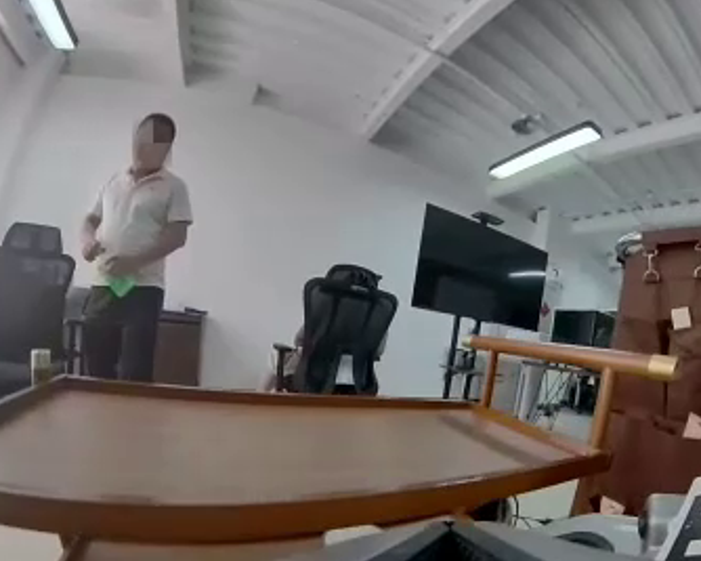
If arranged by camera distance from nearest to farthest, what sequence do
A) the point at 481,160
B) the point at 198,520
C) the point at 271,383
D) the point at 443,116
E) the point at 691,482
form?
the point at 198,520 < the point at 691,482 < the point at 271,383 < the point at 443,116 < the point at 481,160

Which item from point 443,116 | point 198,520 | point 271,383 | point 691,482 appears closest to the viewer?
point 198,520

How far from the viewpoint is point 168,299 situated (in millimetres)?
2557

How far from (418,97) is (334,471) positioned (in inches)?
122.67

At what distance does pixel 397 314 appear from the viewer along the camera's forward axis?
3.17m

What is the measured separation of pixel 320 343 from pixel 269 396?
4.039ft

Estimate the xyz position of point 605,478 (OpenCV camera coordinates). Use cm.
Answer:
(48.5, 36.5, 39.2)

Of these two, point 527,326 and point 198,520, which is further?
point 527,326

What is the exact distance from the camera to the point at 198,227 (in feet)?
8.88

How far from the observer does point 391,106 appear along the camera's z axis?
2.70 metres

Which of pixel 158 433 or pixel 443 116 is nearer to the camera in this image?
pixel 158 433

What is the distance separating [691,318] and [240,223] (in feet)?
9.66

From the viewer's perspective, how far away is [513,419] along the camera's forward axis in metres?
0.39

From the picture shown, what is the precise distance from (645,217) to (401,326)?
10.846 feet

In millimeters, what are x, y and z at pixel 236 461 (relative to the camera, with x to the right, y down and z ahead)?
(-98, 135, 226)

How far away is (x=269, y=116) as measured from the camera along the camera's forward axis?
9.934 ft

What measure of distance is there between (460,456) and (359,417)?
162 mm

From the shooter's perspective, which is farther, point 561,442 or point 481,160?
point 481,160

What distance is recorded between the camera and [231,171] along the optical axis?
2855 millimetres

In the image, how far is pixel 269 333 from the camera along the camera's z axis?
2.77m

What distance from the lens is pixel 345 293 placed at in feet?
5.42

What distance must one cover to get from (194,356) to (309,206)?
1.59m

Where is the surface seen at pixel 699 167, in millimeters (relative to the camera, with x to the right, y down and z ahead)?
(3082, -1396, 1895)
